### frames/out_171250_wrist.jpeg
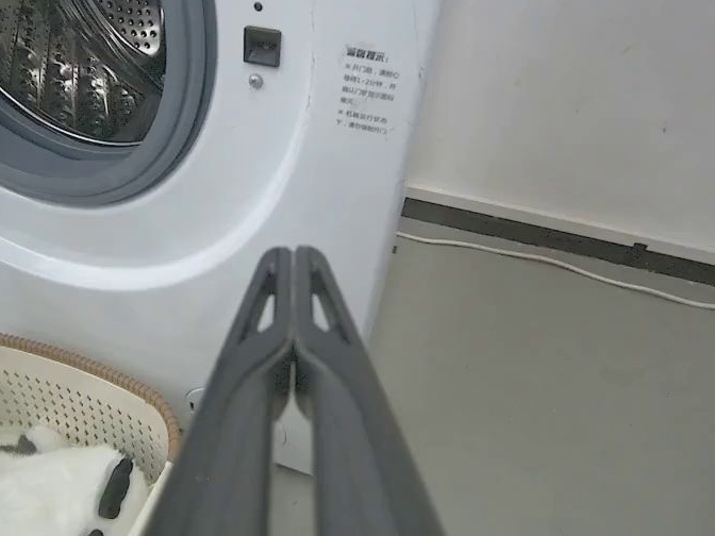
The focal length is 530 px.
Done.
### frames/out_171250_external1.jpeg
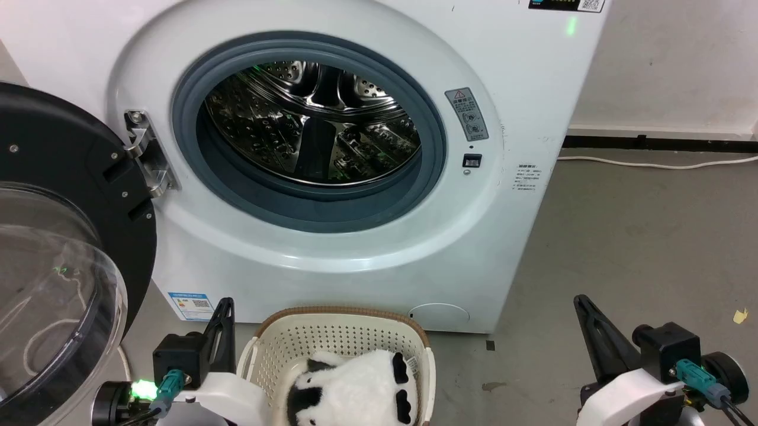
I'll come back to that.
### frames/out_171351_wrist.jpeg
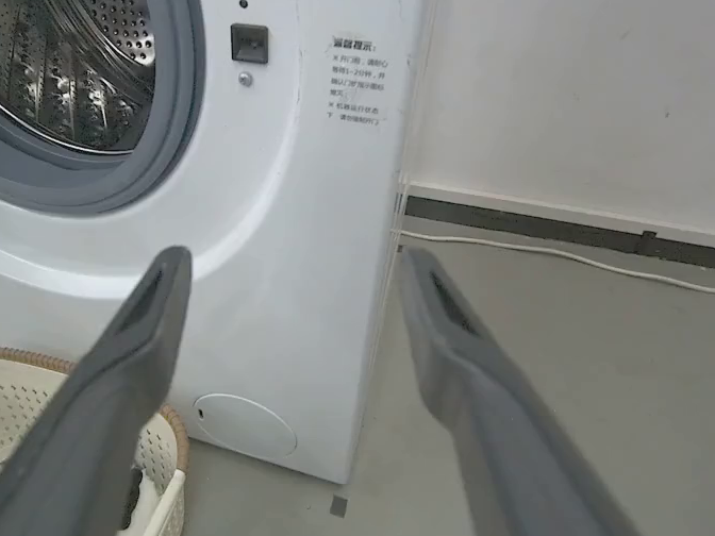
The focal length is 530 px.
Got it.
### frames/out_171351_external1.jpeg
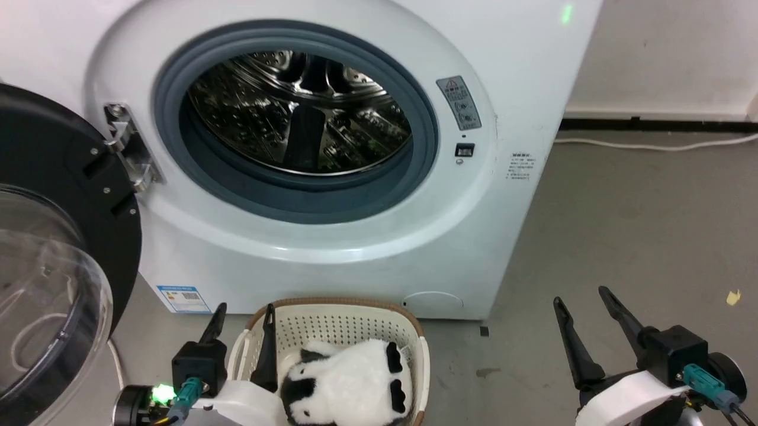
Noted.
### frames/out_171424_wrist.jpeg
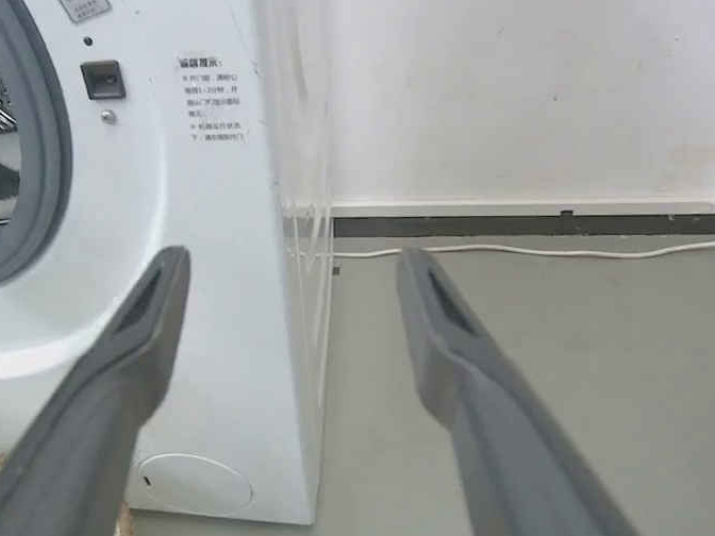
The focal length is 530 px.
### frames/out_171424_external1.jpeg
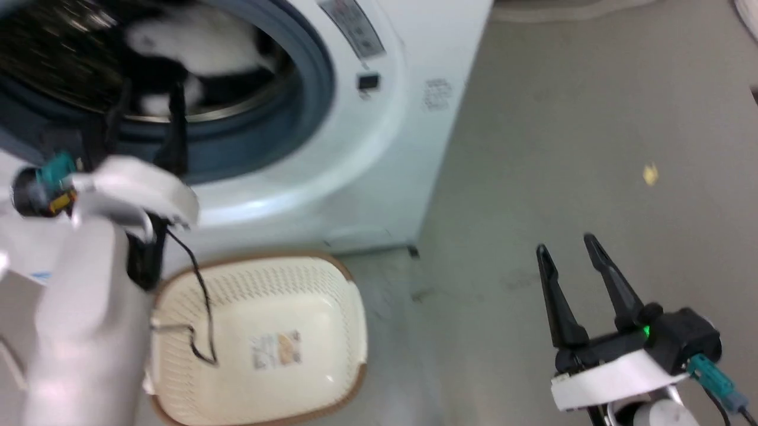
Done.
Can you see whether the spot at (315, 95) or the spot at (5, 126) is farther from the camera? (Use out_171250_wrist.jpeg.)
the spot at (5, 126)

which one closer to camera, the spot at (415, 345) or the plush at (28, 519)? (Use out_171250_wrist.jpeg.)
the plush at (28, 519)

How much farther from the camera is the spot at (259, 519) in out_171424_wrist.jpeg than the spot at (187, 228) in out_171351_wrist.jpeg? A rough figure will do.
14 cm

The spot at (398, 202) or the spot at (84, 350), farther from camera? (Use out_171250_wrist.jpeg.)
the spot at (84, 350)

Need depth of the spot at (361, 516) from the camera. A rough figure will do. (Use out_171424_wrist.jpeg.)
59 cm

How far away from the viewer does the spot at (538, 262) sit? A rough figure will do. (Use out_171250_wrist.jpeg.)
94 cm

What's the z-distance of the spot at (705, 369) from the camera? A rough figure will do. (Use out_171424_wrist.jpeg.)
74 cm

